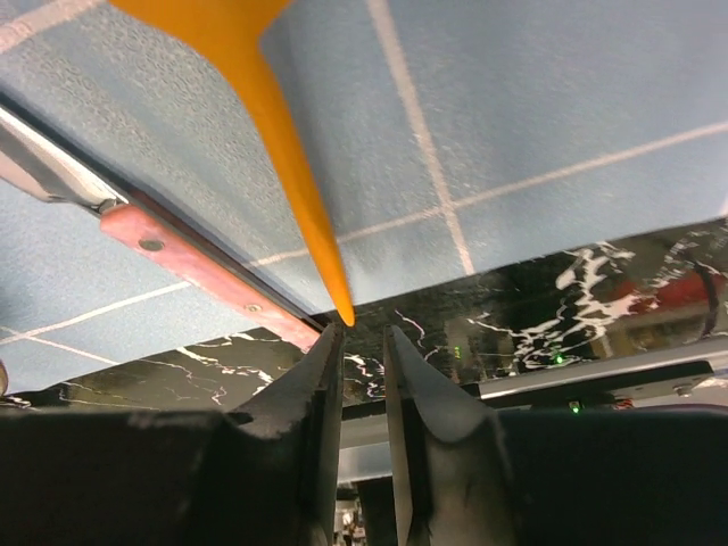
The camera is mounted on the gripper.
(1) Okay, the spot at pixel 606,370 versus the spot at pixel 556,350: which one's closer to the camera?
Solution: the spot at pixel 556,350
(2) The spot at pixel 82,256 vs the spot at pixel 39,93: is the first one nearer the camera?
Solution: no
(3) Give me the range from the camera to the spot at pixel 435,395.
Solution: 8.9 cm
(4) Work out how far the spot at pixel 556,350 is from the spot at pixel 284,439.
Solution: 23.6 cm
(5) Which one is more distant from the lens: the spot at pixel 342,173 or the spot at pixel 284,439?
Solution: the spot at pixel 342,173
